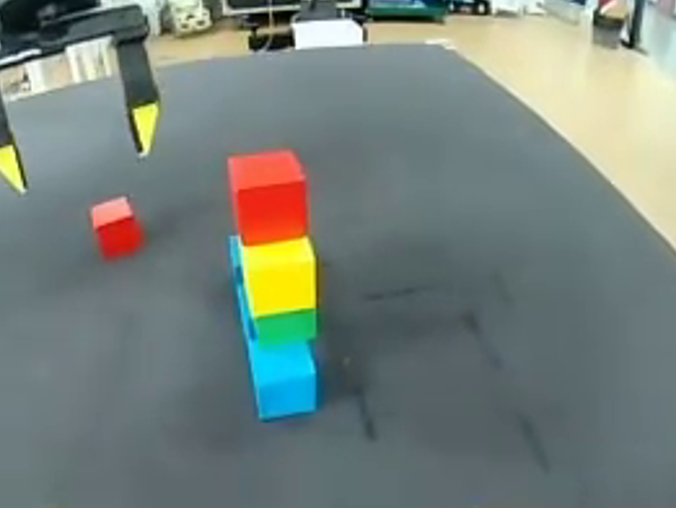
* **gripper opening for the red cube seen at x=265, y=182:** 1.2in
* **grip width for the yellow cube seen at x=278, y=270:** 1.1in
